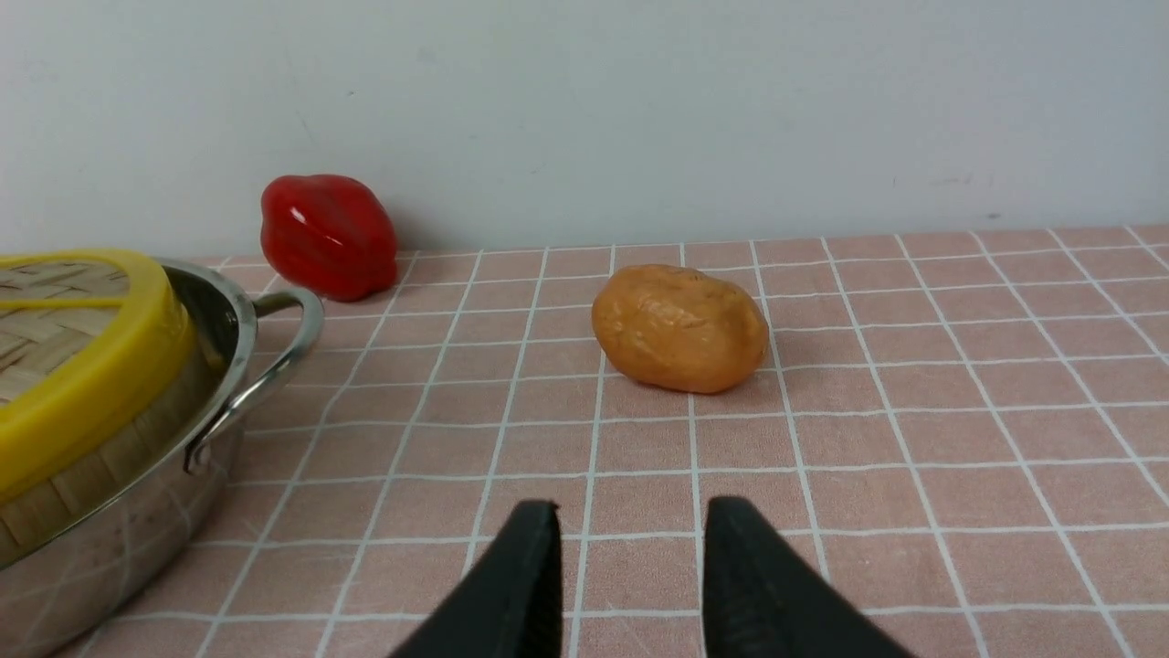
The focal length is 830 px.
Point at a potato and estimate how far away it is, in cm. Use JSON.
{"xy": [679, 325], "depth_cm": 39.0}
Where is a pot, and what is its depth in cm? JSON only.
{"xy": [87, 569], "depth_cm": 28.8}
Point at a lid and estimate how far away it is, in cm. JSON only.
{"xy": [95, 323], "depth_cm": 34.1}
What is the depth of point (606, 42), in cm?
50.6
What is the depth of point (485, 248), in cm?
60.3
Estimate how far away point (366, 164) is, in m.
0.570
